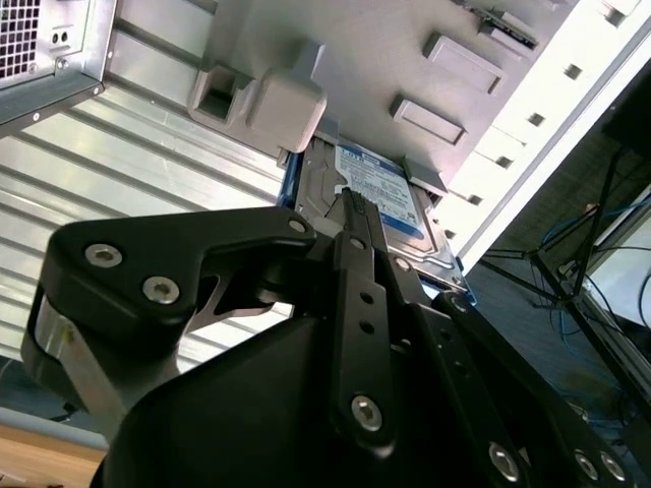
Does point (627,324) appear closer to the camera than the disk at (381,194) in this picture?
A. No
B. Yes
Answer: A. No
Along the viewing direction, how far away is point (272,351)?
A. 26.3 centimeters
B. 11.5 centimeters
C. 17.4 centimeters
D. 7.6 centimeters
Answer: D. 7.6 centimeters
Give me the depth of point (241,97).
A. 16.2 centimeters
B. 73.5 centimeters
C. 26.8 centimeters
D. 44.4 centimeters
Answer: C. 26.8 centimeters
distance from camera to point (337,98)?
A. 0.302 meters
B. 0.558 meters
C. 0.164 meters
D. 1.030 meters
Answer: A. 0.302 meters
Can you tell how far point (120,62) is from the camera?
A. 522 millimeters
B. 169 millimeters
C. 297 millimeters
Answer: C. 297 millimeters
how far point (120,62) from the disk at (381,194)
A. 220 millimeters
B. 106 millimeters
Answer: A. 220 millimeters
